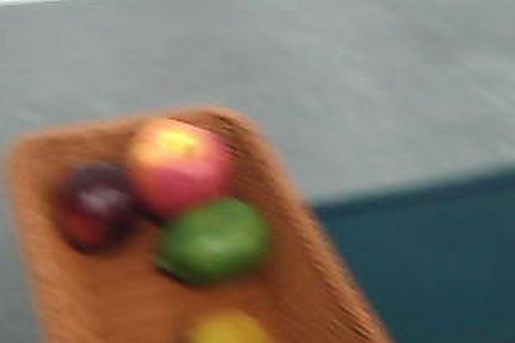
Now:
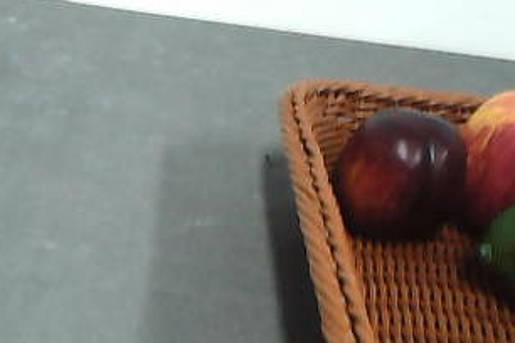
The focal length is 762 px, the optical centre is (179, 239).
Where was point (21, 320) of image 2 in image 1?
out of view
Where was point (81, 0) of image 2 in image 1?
out of view
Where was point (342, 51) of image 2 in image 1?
[57, 18]
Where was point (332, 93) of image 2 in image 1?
[42, 145]
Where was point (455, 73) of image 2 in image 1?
[151, 19]
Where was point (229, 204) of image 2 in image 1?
out of view
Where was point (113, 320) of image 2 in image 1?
out of view
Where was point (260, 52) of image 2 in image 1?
out of view
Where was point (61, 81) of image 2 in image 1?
out of view
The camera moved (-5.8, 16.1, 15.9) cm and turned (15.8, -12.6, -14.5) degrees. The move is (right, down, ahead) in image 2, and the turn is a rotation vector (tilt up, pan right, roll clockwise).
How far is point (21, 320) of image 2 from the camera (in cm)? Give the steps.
Match in image 1: out of view, so can't triangulate
Depth ≈ 31.8 cm
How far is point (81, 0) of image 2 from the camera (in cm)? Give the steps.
Match in image 1: out of view, so can't triangulate
Depth ≈ 70.3 cm
